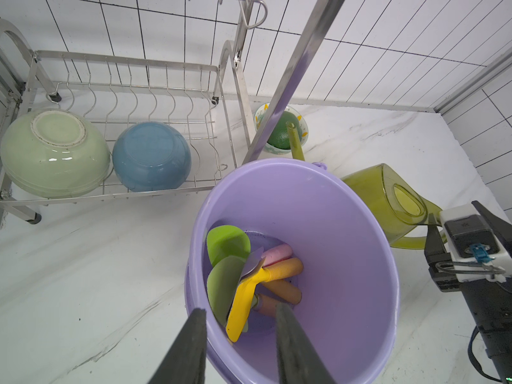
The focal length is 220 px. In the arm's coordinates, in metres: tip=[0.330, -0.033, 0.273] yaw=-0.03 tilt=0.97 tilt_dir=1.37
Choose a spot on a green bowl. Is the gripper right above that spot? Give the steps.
Green bowl: at (55, 153)
Where the gripper would land: (191, 313)
Error right in the image: about -0.175 m
Error up in the image: about 0.151 m
Image right, in the arm's axes = (cos(yaw), sin(yaw)) = (cos(-0.03), sin(-0.03)) = (1.000, -0.030)
Image up, in the arm's axes = (-sin(yaw), cos(yaw)) = (0.030, 1.000)
Move = error right * image right + error up * image up = -0.175 * (1.000, -0.030) + 0.151 * (0.030, 1.000) = (-0.170, 0.156) m
Goal = tip + move = (0.330, -0.033) + (-0.170, 0.156) = (0.160, 0.123) m
Length of the move = sqrt((-0.170)^2 + 0.156^2) = 0.231 m
Lined up (within 0.02 m)? 0.231 >= 0.02, so no
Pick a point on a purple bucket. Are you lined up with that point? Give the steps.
Purple bucket: at (330, 233)
Where the gripper would land: (191, 313)
Error right in the image: about 0.118 m
Error up in the image: about 0.068 m
Image right, in the arm's axes = (cos(yaw), sin(yaw)) = (cos(-0.03), sin(-0.03)) = (1.000, -0.030)
Image up, in the arm's axes = (-sin(yaw), cos(yaw)) = (0.030, 1.000)
Move = error right * image right + error up * image up = 0.118 * (1.000, -0.030) + 0.068 * (0.030, 1.000) = (0.120, 0.064) m
Goal = tip + move = (0.330, -0.033) + (0.120, 0.064) = (0.450, 0.031) m
Length of the move = sqrt(0.120^2 + 0.064^2) = 0.136 m
Lined up (within 0.02 m)? 0.136 >= 0.02, so no
